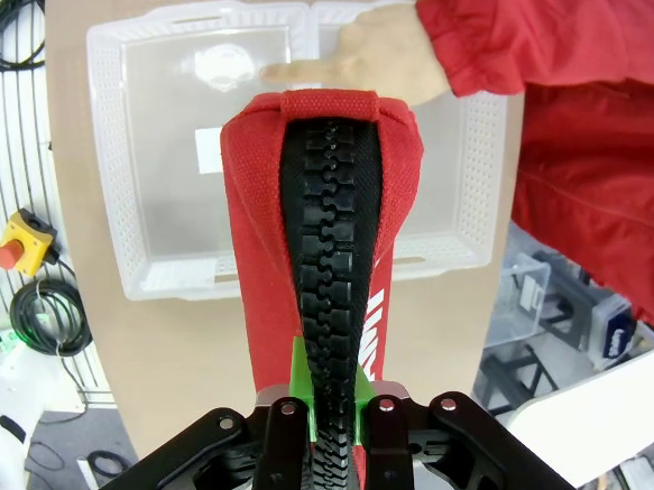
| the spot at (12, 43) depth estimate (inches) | 16.9 |
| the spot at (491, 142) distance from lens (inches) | 16.8 |
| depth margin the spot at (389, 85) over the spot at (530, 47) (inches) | 2.1 |
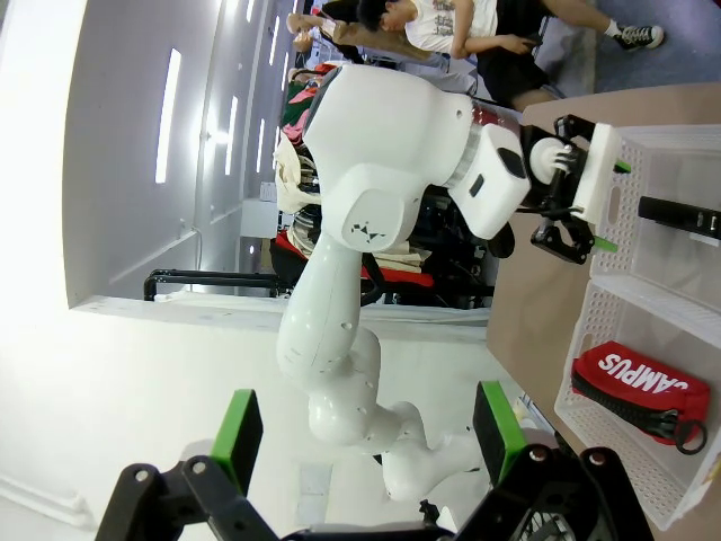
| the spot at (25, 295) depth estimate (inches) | 59.9 |
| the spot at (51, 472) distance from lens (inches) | 66.4 |
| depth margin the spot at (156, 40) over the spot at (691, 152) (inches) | 70.4 |
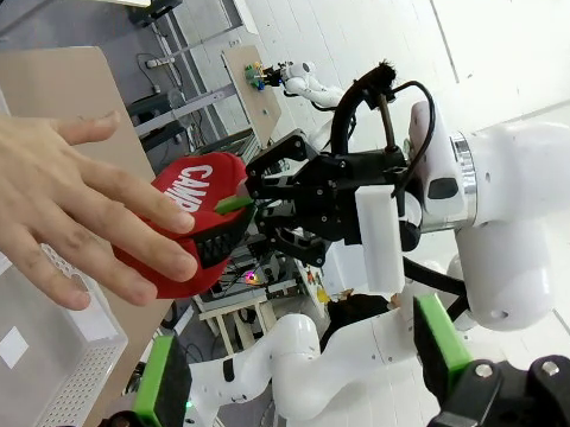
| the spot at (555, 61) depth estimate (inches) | 133.9 |
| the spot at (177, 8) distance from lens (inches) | 147.4 |
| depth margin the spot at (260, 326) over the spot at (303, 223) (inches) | 106.5 |
